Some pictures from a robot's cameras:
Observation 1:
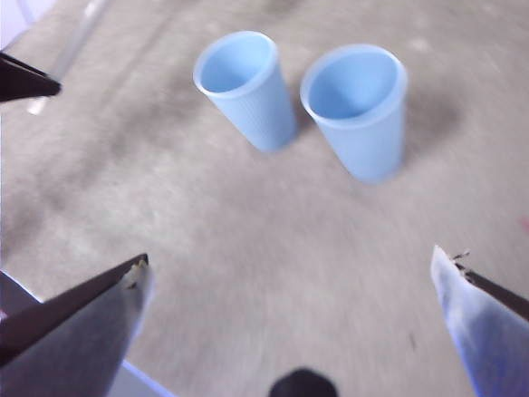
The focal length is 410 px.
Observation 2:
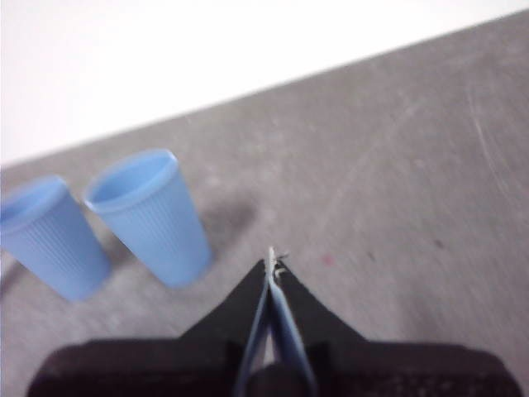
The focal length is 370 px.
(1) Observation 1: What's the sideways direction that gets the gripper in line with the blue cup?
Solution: Right
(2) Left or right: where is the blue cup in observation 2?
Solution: Left
